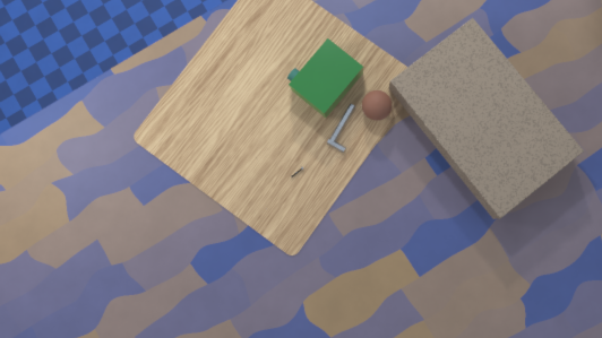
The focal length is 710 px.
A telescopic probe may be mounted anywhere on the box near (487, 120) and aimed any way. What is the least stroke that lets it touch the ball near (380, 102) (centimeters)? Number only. 1.0
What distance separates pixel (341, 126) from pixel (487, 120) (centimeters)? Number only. 20.4
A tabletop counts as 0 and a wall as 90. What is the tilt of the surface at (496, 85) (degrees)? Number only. 0
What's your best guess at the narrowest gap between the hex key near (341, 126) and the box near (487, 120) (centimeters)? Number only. 5.5
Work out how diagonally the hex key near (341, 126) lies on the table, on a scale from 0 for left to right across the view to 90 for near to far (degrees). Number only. 60
